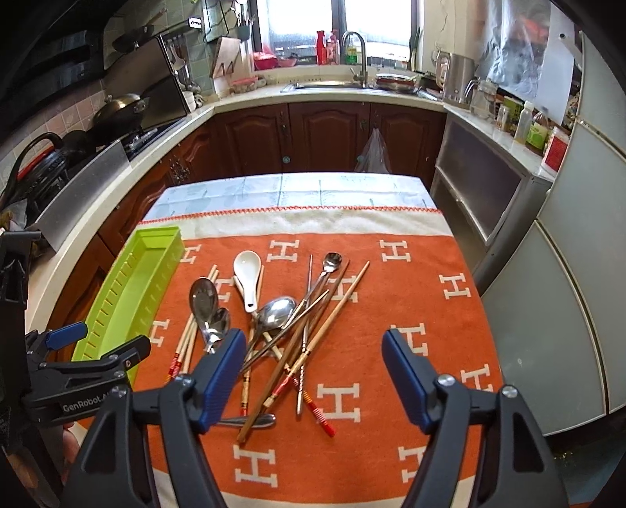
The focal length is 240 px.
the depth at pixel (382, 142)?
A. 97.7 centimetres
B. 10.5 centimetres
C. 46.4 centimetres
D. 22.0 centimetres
A.
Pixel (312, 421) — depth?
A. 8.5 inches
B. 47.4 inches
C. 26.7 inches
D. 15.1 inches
A.
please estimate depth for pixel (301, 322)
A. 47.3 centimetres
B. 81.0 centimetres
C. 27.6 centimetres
C.
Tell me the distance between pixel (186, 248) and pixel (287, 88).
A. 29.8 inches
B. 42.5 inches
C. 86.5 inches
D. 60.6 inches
B.
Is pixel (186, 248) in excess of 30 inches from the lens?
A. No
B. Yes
A.
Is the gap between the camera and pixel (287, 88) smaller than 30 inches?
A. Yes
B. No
B.
